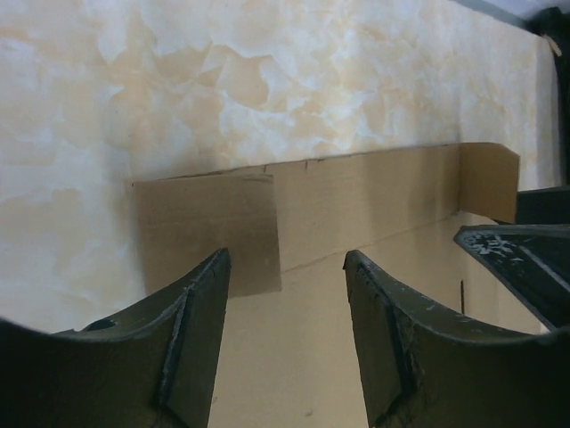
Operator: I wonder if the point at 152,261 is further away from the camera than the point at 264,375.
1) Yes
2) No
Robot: 2) No
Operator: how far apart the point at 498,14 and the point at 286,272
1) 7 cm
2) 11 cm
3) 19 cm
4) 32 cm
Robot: 4) 32 cm
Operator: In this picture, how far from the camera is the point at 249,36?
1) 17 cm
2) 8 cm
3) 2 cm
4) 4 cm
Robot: 1) 17 cm
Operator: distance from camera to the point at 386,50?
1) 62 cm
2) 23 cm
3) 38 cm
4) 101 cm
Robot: 2) 23 cm
